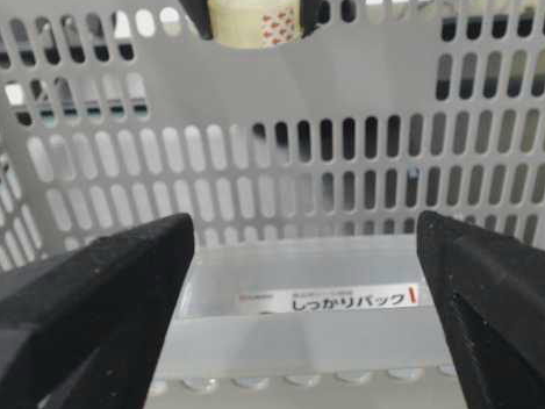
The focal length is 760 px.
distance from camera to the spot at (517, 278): 0.103 m
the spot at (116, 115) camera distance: 0.426 m
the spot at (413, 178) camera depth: 0.443 m
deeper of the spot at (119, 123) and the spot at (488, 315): The spot at (119, 123)
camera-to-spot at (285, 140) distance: 0.430 m
